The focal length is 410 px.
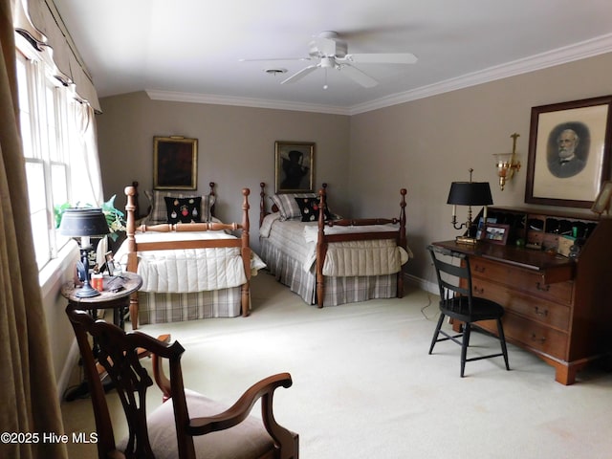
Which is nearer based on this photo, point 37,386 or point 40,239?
point 37,386

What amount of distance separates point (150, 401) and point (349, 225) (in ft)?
8.69

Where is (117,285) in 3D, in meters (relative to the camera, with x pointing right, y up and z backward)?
(-1.24, -0.37, -2.71)

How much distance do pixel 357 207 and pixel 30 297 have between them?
218 inches

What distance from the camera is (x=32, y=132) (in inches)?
97.0

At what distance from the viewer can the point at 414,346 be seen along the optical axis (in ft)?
11.2

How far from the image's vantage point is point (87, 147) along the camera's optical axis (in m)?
4.04

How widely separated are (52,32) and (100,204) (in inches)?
93.1

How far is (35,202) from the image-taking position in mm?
2568

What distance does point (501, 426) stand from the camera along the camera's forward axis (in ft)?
7.71

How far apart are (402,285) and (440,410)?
226 centimetres

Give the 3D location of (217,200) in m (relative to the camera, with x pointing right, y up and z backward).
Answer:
(-1.25, 0.41, -5.83)

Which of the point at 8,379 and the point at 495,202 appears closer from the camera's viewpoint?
the point at 8,379

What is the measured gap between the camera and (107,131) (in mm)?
5207

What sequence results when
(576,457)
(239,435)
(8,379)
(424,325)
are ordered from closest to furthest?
1. (8,379)
2. (239,435)
3. (576,457)
4. (424,325)

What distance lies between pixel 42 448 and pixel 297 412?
1.55 m

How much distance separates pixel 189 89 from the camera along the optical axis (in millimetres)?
5211

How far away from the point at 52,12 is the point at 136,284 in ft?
5.42

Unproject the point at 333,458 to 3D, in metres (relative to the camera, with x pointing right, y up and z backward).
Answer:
(0.14, -1.14, -2.06)

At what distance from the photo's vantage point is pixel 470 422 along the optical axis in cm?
238

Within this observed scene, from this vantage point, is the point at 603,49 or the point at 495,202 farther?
the point at 495,202

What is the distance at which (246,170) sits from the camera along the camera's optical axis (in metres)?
5.95

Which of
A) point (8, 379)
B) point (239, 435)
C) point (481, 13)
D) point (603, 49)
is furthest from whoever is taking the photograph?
point (603, 49)
